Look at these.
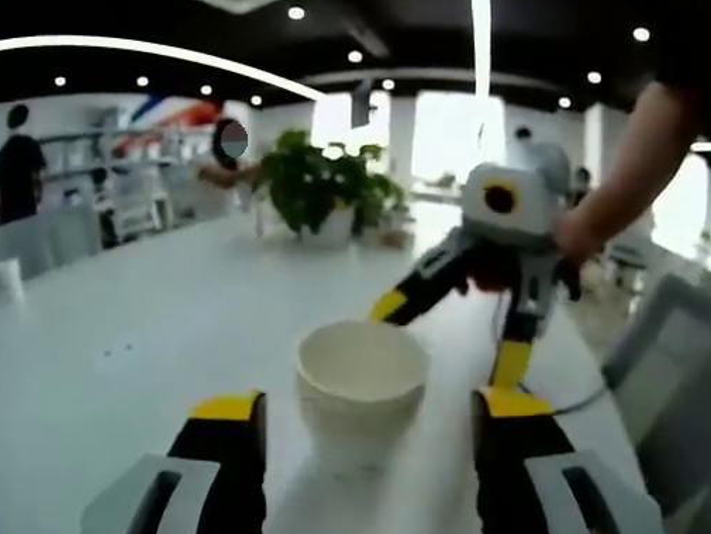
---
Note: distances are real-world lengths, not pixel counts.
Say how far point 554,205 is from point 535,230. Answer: 1.2 inches
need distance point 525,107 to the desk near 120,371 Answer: 234.9 inches
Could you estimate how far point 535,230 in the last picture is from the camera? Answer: 7.3 inches
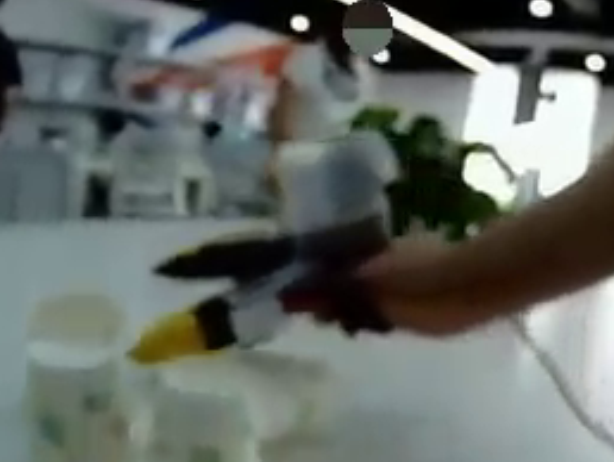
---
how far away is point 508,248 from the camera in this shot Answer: 11.2 inches
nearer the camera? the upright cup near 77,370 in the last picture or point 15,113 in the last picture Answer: The upright cup near 77,370 in the last picture
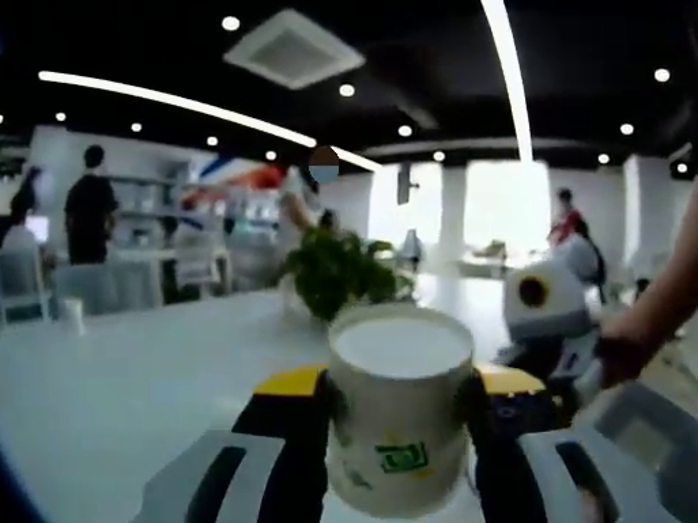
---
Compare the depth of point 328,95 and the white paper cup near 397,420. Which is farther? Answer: Point 328,95
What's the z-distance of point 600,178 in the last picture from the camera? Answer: 142.2 inches
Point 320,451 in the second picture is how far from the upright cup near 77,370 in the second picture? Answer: 7.2 inches
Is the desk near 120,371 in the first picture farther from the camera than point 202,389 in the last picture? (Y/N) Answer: N
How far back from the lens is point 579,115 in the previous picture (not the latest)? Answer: 194.7 inches
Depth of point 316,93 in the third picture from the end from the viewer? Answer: 205.8 inches
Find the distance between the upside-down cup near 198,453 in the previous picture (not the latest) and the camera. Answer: 9.2 inches
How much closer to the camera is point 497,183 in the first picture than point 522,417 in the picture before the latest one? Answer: 8.8 inches
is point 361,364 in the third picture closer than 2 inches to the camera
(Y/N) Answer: N
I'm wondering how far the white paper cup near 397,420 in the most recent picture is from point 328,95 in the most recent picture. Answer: 164.8 inches
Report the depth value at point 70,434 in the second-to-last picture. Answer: 9.3 inches
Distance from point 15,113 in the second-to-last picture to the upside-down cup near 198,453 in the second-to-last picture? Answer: 196.9 inches
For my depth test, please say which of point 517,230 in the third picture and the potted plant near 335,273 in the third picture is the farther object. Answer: Point 517,230 in the third picture
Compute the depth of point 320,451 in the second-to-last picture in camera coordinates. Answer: 13.3 inches
